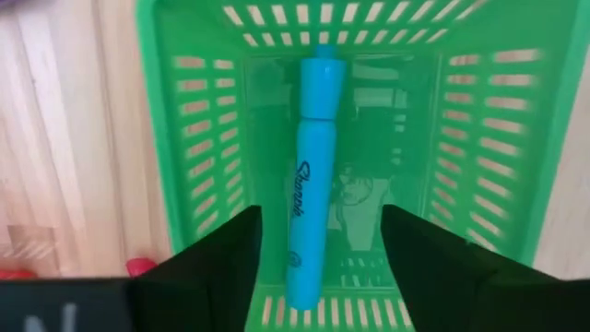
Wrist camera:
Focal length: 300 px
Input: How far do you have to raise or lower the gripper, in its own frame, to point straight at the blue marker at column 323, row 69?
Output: 5.2 centimeters up
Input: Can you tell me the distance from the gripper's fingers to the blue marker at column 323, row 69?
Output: 5.7 centimeters
